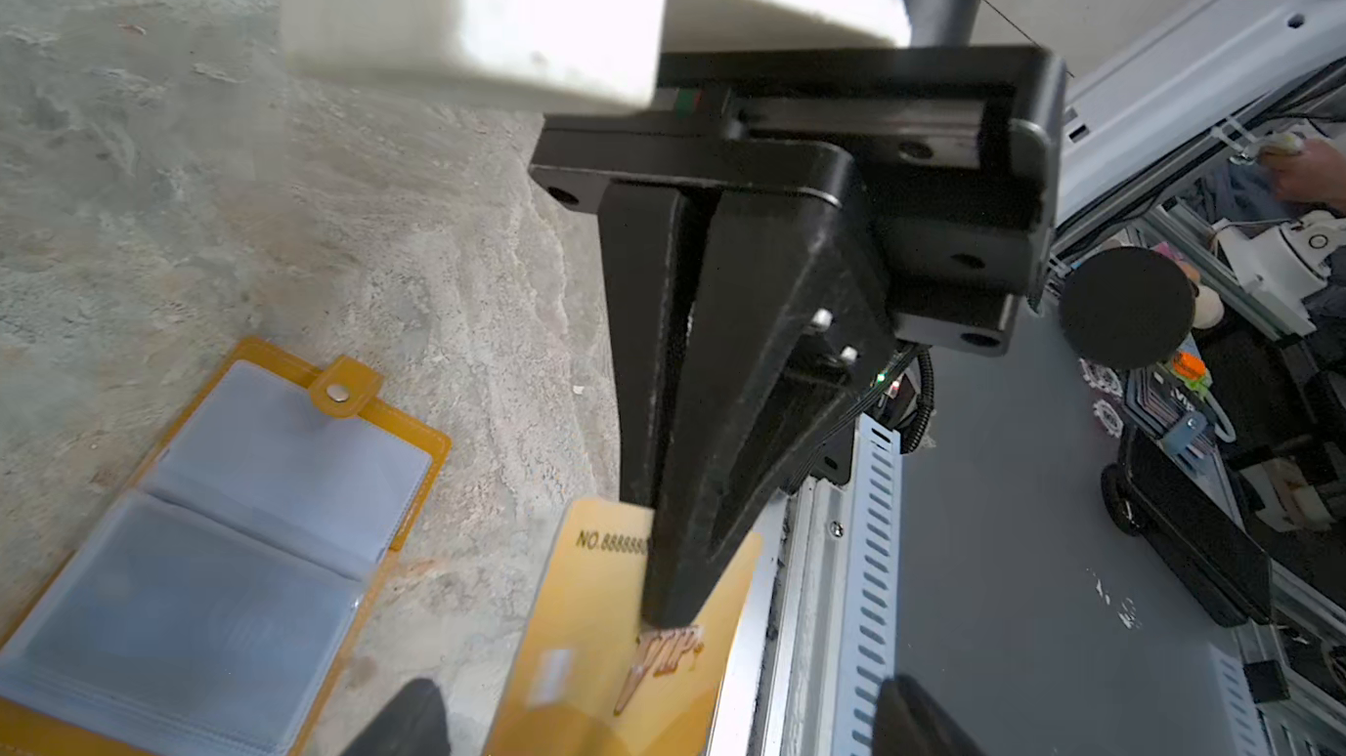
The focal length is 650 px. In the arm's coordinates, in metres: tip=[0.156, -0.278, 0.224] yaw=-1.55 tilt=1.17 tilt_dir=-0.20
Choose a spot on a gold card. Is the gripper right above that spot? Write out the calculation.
Gold card: pixel (608, 698)
Spot straight below the gripper: (576, 743)
Gap right in the picture ≈ 0.007 m
Gap up in the picture ≈ 0.007 m
Picture right, in the arm's axes = (cos(yaw), sin(yaw)) = (cos(-1.55), sin(-1.55)) = (0.021, -1.000)
Picture up, in the arm's axes = (-sin(yaw), cos(yaw)) = (1.000, 0.021)
Move = gap right × picture right + gap up × picture up = 0.007 × (0.021, -1.000) + 0.007 × (1.000, 0.021) = (0.007, -0.007) m
New position = tip + move = (0.156, -0.278) + (0.007, -0.007) = (0.163, -0.285) m
Length of the move = √(0.007² + (-0.007)²) = 0.010 m
Lined up (within 0.02 m)? 0.010 < 0.02, so yes
